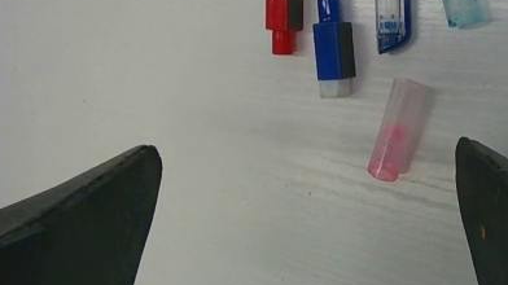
* **width (the pink cap):** 0.015 m
* **the pink cap tip-to-tip length:** 0.039 m
* **the pink cap depth value:** 0.189 m
